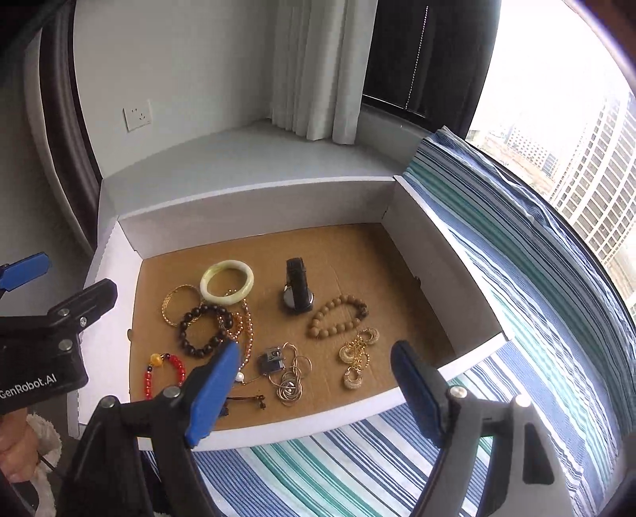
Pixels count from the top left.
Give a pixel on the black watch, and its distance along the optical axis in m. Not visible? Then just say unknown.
<297, 290>, 0.282 m
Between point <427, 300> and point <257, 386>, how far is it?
0.269 m
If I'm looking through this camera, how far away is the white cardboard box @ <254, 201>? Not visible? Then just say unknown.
0.329 m
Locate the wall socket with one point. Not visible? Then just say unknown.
<137, 115>
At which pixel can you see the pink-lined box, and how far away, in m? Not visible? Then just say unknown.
unknown
